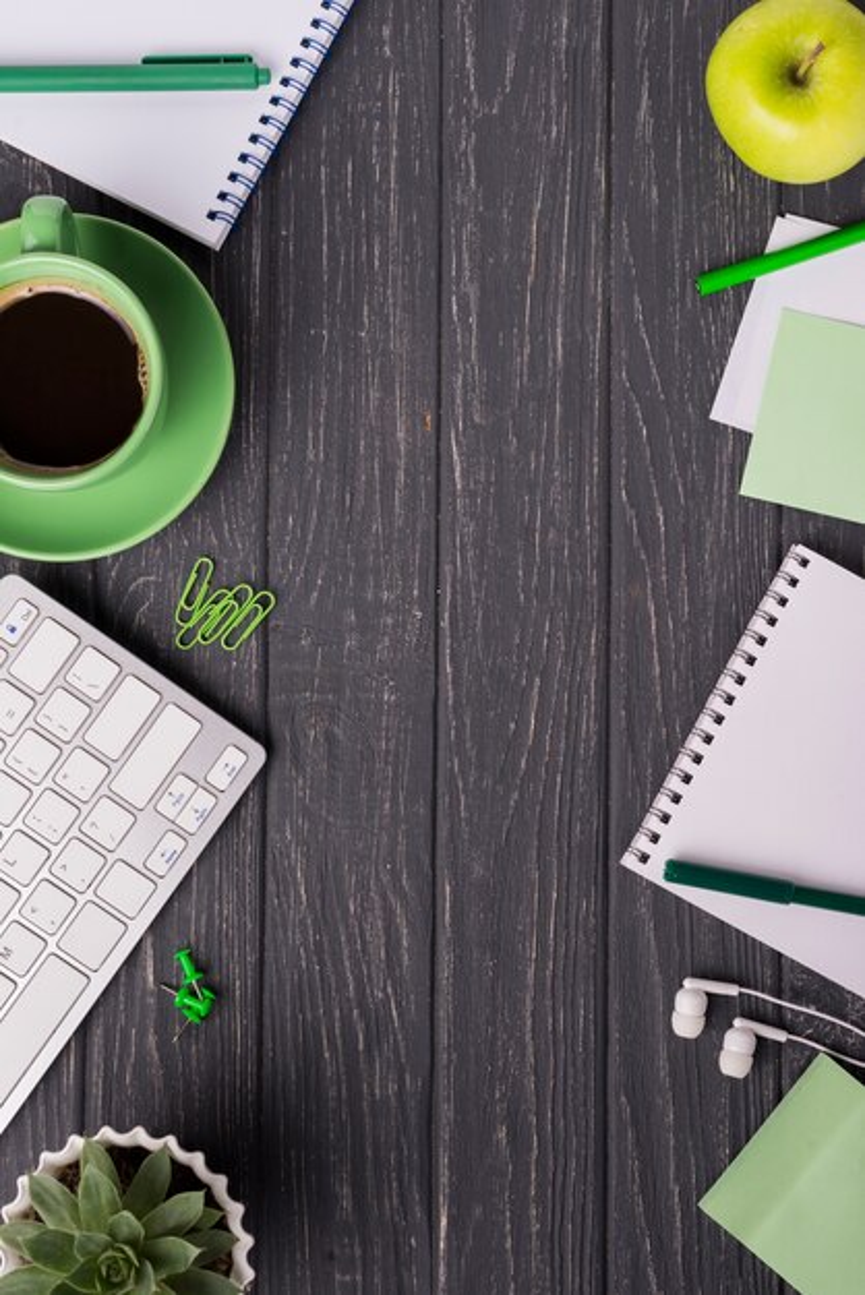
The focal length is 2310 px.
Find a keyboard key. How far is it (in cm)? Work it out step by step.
Location: (156, 756)
Endpoints: (125, 799), (187, 714)
Size in the image = √((187 - 125)² + (799 - 714)²) = 105 px
Real size ≈ 3.8 cm
Distance = focal length × real size / size in the image = 2310 × 3.8 / 105 = 83.6 cm
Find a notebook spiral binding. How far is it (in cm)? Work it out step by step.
Location: (717, 704)
Endpoints: (634, 857), (799, 551)
Size in the image = √((799 - 634)² + (857 - 551)²) = 348 px
Real size ≈ 12.6 cm
Distance = focal length × real size / size in the image = 2310 × 12.6 / 348 = 83.6 cm
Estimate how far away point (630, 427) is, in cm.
84.4
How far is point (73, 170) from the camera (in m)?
0.832
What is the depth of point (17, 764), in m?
0.830
